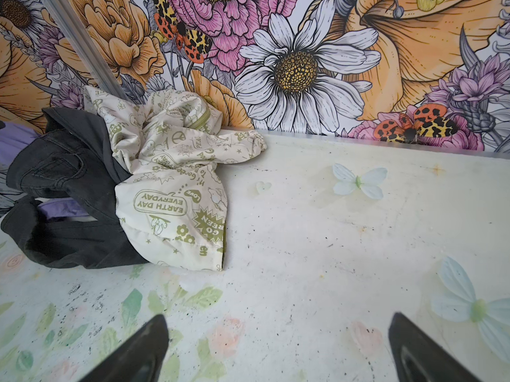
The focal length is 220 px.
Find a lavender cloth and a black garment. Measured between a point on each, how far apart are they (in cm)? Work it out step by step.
Lavender cloth: at (66, 208), depth: about 40.4 cm
Black garment: at (61, 167), depth: about 40.0 cm
Gap across the image: about 7.0 cm
Depth gap = 40.4 - 40.0 = 0.4 cm
Straight-line distance = sqrt(gap across the image^2 + depth gap^2) = sqrt(7.0^2 + 0.4^2) = 7.0 cm
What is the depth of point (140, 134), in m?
0.469
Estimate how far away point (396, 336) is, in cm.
8.6
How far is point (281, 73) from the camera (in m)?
0.502
